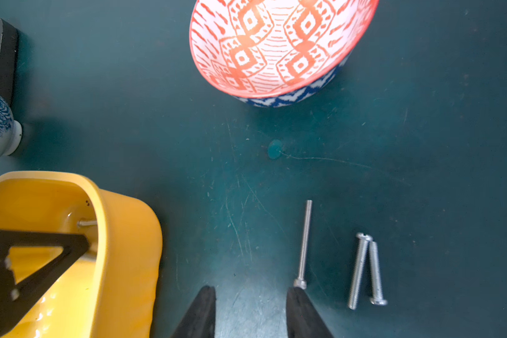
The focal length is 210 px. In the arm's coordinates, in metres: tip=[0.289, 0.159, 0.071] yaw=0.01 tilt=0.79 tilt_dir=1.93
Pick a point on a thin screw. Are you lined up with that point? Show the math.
Thin screw: at (365, 238)
Where the gripper would land if lowered straight down: (273, 279)
Error right in the picture ≈ 0.061 m
Error up in the picture ≈ 0.026 m
Picture right, in the arm's axes = (cos(yaw), sin(yaw)) = (cos(0.01), sin(0.01)) = (1.000, 0.010)
Picture up, in the arm's axes = (-sin(yaw), cos(yaw)) = (-0.010, 1.000)
Move = error right × picture right + error up × picture up = 0.061 × (1.000, 0.010) + 0.026 × (-0.010, 1.000) = (0.061, 0.027) m
Goal = tip + move = (0.289, 0.159) + (0.061, 0.027) = (0.350, 0.186) m
Length of the move = √(0.061² + 0.027²) = 0.067 m
Lined up (within 0.02 m)? 0.067 ≥ 0.02, so no
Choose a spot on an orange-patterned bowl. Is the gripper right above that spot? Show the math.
Orange-patterned bowl: at (271, 47)
Where the gripper would land if lowered straight down: (273, 279)
Error right in the picture ≈ 0.008 m
Error up in the picture ≈ 0.174 m
Picture right, in the arm's axes = (cos(yaw), sin(yaw)) = (cos(0.01), sin(0.01)) = (1.000, 0.010)
Picture up, in the arm's axes = (-sin(yaw), cos(yaw)) = (-0.010, 1.000)
Move = error right × picture right + error up × picture up = 0.008 × (1.000, 0.010) + 0.174 × (-0.010, 1.000) = (0.006, 0.174) m
Goal = tip + move = (0.289, 0.159) + (0.006, 0.174) = (0.295, 0.333) m
Length of the move = √(0.006² + 0.174²) = 0.174 m
Lined up (within 0.02 m)? 0.174 ≥ 0.02, so no
